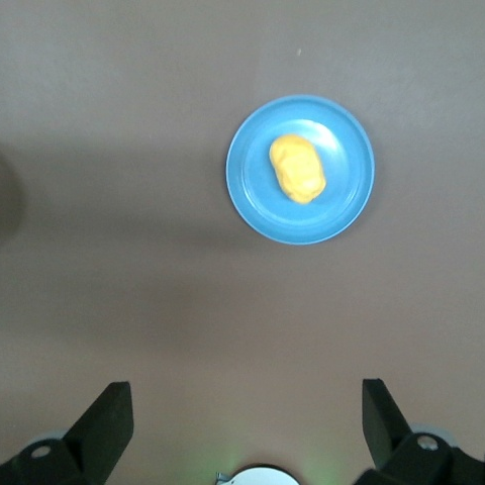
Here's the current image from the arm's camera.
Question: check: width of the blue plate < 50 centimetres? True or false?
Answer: true

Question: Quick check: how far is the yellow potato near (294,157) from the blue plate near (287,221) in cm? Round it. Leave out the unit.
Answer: 10

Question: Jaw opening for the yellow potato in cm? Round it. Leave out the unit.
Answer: 6

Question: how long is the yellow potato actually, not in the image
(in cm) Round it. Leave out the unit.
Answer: 9

